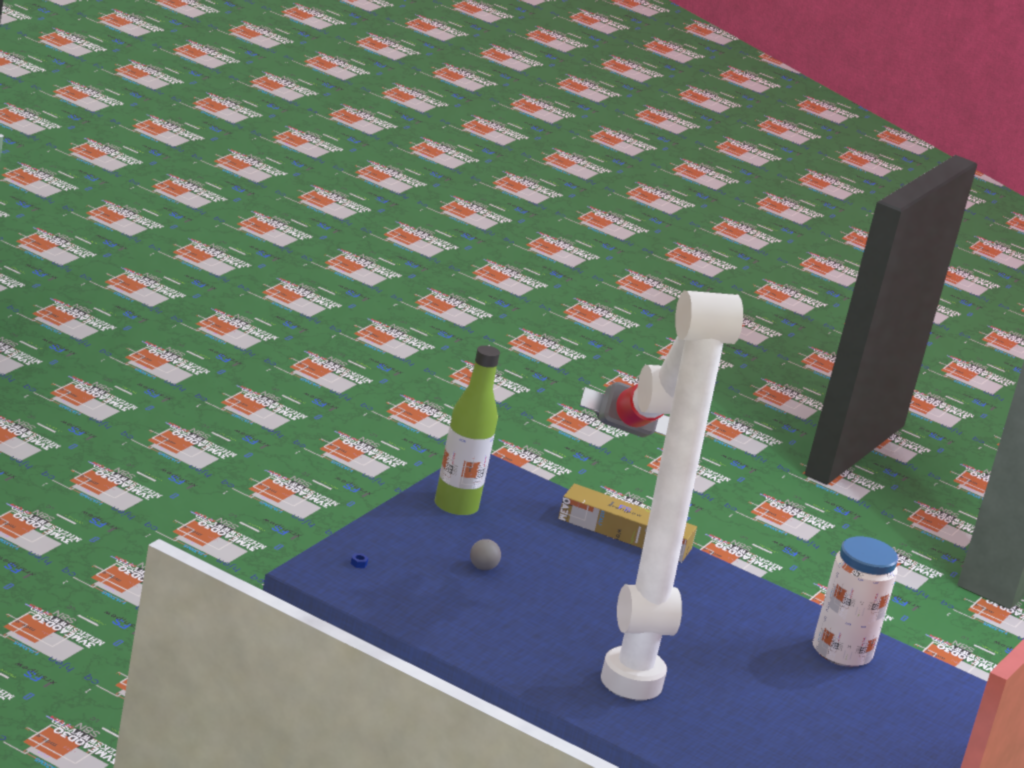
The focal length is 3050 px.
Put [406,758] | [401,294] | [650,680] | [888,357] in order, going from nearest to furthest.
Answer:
[406,758] → [650,680] → [888,357] → [401,294]

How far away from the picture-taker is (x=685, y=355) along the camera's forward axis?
3558 mm

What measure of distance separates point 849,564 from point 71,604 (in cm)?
152.1

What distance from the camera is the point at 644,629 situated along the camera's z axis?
3668 millimetres

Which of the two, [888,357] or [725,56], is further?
[725,56]

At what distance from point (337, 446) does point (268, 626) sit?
200.0 cm

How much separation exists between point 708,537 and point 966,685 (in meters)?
1.567

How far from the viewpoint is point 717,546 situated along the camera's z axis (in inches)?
213.08

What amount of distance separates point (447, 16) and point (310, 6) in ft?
1.166

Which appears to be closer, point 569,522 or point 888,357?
point 569,522

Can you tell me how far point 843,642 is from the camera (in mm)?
3853

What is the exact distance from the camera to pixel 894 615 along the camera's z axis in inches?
209.12

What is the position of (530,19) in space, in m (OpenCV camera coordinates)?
(0.047, -0.920, 7.685)

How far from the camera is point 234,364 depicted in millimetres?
5684

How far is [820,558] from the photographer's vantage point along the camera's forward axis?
17.865 feet

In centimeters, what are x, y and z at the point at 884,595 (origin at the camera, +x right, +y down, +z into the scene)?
(46.9, 26.6, 383.2)

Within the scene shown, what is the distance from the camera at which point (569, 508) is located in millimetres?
4063
